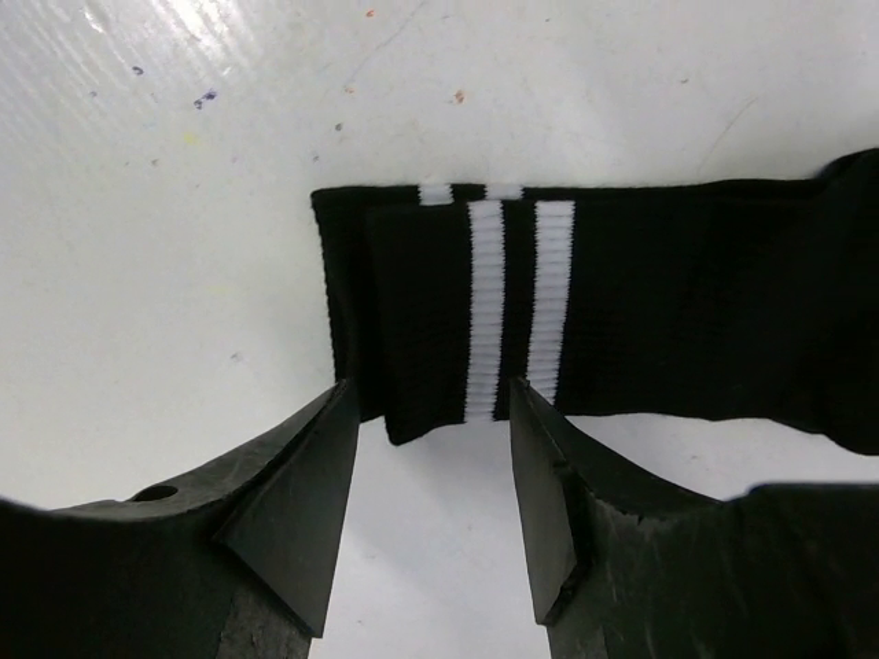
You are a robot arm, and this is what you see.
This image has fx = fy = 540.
Projected onto the approach axis, the distance from the fingertips to the soft black knit sock comes to 2.4 cm.
The side-to-side move that centers the gripper on the soft black knit sock is 8.3 cm right.
